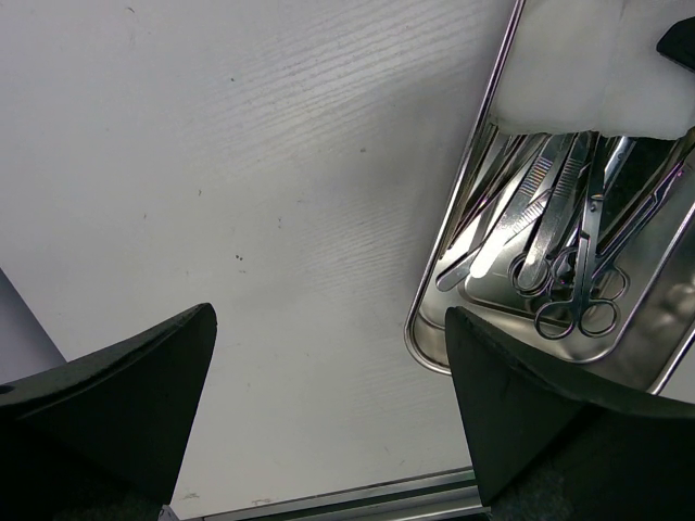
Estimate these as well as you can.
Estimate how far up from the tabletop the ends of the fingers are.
137 millimeters
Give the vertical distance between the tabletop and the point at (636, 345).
23 millimeters
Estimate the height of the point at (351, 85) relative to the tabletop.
0 millimeters
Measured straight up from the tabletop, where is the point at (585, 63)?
22 millimeters
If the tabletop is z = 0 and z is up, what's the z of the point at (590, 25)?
18 millimeters
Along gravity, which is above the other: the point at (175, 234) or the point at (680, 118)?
the point at (680, 118)
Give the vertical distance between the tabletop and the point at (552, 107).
19 millimeters
